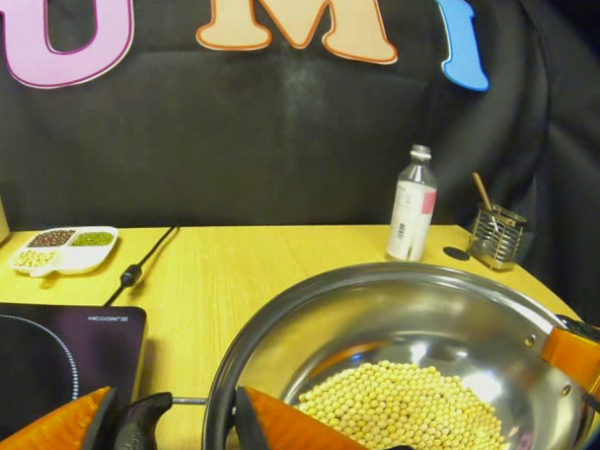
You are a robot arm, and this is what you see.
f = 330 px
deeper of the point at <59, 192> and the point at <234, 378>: The point at <59, 192>
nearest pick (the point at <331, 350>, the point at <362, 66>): The point at <331, 350>
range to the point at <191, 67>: 44.3 cm
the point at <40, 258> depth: 33.3 cm
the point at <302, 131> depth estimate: 50.9 cm
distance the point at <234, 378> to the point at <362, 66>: 54.5 cm
